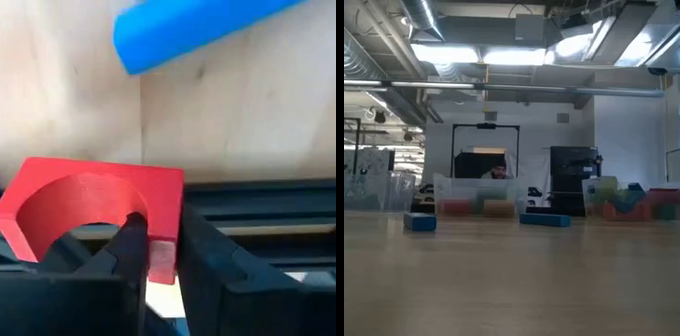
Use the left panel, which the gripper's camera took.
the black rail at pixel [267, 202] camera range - 19.5 centimeters
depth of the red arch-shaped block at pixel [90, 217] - 11.5 centimeters
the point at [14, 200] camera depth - 9.1 centimeters
